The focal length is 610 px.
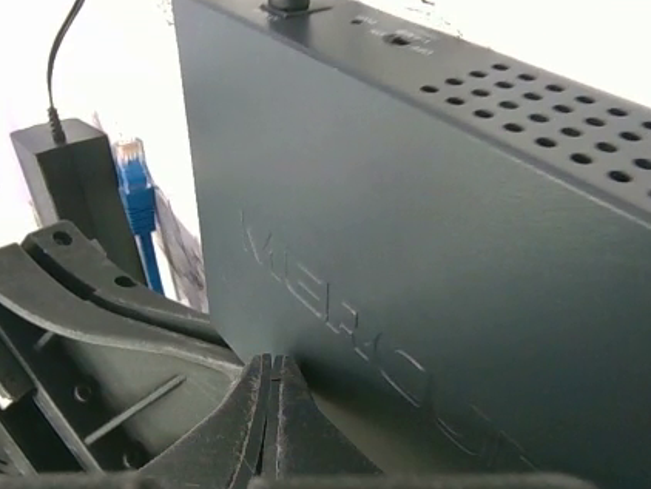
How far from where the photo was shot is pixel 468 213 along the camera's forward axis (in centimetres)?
8.2

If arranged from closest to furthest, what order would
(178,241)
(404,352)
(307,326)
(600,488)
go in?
(600,488)
(404,352)
(307,326)
(178,241)

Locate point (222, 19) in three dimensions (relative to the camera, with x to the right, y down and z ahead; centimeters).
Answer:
(-2.0, -4.3, 11.7)

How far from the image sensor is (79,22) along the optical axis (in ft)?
0.89

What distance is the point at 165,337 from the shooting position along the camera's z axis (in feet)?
0.64

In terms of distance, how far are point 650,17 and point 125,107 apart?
0.22 metres

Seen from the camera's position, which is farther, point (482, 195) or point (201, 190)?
point (201, 190)

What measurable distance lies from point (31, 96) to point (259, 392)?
0.39 meters

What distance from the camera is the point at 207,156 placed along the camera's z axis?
145mm

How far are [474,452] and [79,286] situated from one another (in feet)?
0.56

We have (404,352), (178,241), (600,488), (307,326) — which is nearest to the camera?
(600,488)

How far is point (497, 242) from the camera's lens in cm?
8.0

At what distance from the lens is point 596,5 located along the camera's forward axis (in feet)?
0.28

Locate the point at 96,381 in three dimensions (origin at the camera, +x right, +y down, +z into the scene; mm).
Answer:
(-79, 47, 201)

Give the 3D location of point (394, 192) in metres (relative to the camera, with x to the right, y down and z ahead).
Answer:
(0.010, -0.008, 0.094)

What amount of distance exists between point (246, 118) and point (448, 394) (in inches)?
2.61

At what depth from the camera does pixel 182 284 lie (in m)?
0.29

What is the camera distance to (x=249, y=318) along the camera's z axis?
159 mm

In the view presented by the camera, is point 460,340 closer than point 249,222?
Yes

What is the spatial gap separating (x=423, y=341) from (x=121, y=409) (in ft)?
0.43

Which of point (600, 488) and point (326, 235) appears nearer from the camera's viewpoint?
point (600, 488)

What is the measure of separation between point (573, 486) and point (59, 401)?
194mm

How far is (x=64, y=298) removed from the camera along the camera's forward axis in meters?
0.21
